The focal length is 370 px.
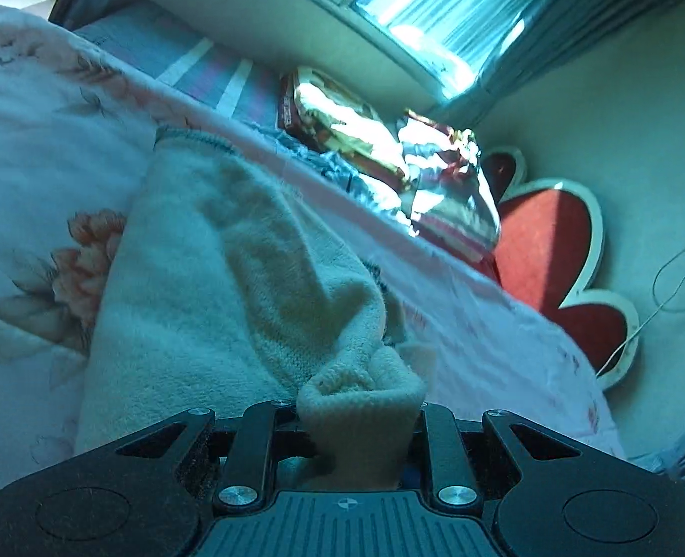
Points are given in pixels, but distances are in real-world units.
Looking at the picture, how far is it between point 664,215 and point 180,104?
5.551ft

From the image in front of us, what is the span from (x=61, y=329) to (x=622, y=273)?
1.660 metres

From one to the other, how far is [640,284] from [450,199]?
2.787ft

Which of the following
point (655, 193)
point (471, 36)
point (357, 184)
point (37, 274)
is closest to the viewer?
point (37, 274)

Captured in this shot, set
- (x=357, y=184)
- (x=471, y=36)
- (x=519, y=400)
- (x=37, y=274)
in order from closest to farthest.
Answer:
(x=37, y=274)
(x=519, y=400)
(x=357, y=184)
(x=471, y=36)

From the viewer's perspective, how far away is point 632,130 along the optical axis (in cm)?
128.3

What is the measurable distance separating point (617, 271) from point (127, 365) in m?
1.633

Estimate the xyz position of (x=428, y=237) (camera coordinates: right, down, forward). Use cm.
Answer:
(32.2, -15.4, 138.0)

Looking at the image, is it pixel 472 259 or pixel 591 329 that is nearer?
pixel 591 329

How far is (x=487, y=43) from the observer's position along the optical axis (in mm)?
1618

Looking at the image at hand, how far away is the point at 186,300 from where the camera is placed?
0.155 metres

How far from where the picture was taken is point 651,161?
119.2 centimetres

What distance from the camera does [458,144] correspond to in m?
1.524

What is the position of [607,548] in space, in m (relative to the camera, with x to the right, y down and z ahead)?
(0.044, 0.043, 0.038)

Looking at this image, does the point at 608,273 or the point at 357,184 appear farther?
the point at 608,273

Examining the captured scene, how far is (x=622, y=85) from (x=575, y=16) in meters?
0.431

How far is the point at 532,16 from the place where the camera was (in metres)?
1.322

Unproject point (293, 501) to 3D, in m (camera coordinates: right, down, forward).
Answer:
(-0.009, 0.040, 0.059)

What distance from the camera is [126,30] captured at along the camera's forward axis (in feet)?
3.000

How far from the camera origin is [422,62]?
5.332ft

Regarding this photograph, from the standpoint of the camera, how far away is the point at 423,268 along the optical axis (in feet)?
1.490

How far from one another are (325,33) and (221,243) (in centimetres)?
166.7

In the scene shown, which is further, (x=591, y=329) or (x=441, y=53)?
(x=441, y=53)
